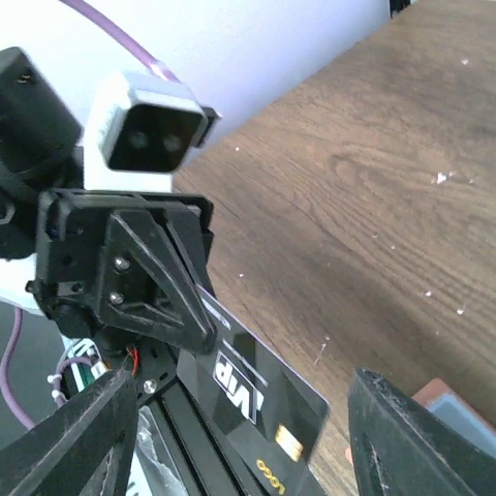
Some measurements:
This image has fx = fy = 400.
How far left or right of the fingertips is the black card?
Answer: right by 0.4 inches
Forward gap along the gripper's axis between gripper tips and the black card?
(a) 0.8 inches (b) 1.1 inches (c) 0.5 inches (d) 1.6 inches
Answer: (d) 1.6 inches
